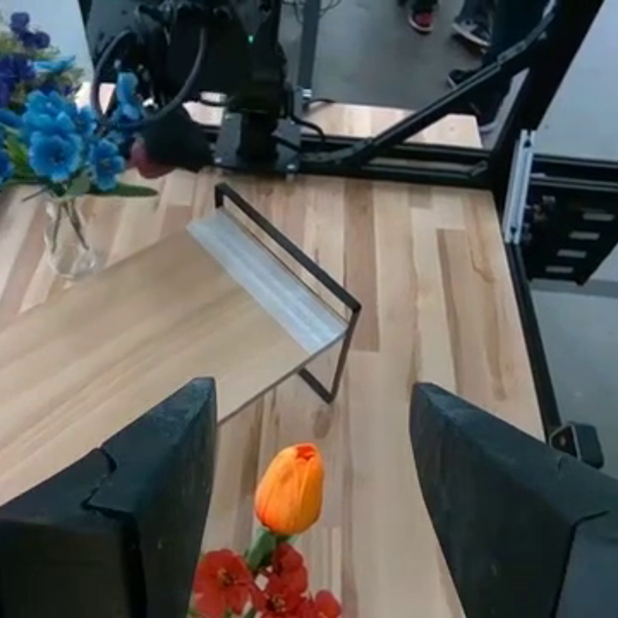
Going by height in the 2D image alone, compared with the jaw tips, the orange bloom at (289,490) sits lower.
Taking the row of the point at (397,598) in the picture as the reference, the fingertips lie above it.
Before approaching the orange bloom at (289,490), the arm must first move 0.002 meters left and 0.115 meters down.
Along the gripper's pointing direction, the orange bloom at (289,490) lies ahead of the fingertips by 0.125 meters.
